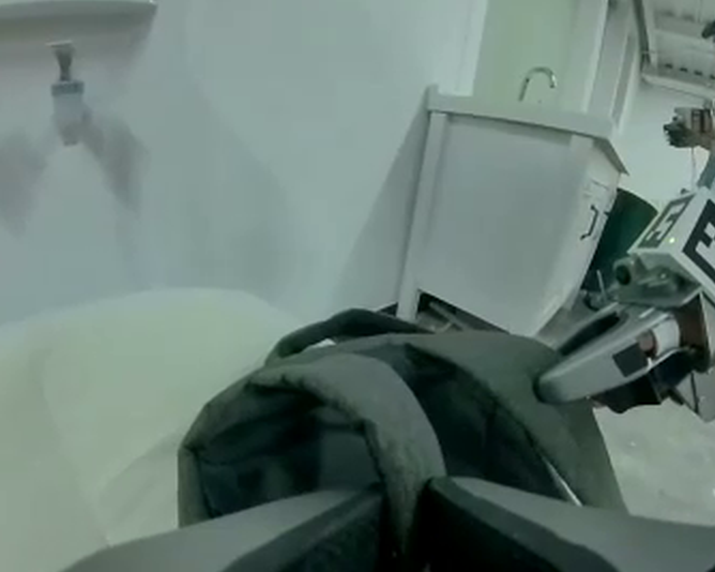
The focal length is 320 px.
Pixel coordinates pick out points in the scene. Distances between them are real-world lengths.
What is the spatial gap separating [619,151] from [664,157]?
15.753 feet

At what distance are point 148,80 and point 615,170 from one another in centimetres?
136.3

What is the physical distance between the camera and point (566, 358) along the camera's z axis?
0.642 feet

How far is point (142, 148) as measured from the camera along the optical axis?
18.95 inches

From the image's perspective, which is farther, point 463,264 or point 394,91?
point 463,264

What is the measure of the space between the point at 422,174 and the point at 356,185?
0.243 meters

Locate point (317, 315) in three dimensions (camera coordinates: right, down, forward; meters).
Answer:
(-0.113, 0.084, 0.914)

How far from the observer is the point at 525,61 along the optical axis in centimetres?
138.5

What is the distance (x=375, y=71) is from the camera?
72.0cm

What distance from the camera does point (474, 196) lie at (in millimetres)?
868

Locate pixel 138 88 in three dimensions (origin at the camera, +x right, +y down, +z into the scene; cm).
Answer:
(-35.7, -31.8, 43.7)

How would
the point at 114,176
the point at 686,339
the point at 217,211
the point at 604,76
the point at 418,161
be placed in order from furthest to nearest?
the point at 604,76
the point at 418,161
the point at 217,211
the point at 114,176
the point at 686,339

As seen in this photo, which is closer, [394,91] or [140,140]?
[140,140]

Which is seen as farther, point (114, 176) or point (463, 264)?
point (463, 264)

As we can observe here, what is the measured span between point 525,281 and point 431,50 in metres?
0.714

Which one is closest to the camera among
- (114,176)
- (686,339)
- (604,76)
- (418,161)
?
(686,339)

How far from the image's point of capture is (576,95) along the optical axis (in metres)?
1.921

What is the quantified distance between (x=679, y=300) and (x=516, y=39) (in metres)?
1.740

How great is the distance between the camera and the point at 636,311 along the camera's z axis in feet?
0.603

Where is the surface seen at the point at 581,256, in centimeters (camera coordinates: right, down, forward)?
(80.9, -12.4, 101.0)

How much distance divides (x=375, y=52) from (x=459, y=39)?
37.5 centimetres

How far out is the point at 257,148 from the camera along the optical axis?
0.621 metres

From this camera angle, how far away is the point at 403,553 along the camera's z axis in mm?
88
